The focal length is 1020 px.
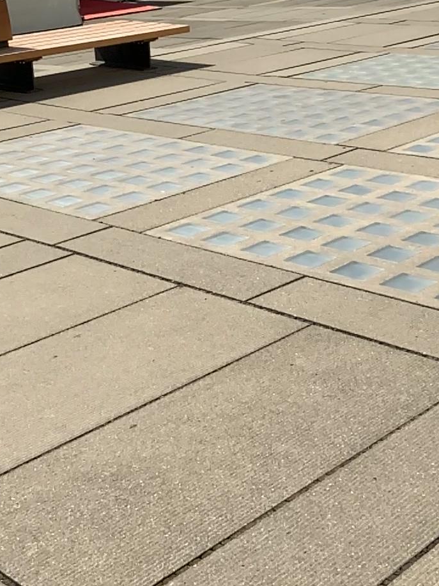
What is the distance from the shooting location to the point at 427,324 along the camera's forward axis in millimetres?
3933

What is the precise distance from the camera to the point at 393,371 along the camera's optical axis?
11.6ft

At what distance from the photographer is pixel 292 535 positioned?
2.62 meters

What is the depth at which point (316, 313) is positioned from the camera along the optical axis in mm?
4135

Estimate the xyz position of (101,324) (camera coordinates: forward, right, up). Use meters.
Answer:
(4.08, -0.47, -0.12)

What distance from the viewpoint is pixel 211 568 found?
250 centimetres

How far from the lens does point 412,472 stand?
2.88 metres

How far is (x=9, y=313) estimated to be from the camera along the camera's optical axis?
167 inches

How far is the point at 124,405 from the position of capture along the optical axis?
338 cm

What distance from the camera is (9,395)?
3.50 meters

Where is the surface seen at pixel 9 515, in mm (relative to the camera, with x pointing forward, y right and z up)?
(2781, -567, -602)

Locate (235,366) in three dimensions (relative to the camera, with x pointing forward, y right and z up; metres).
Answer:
(3.64, 0.06, -0.26)
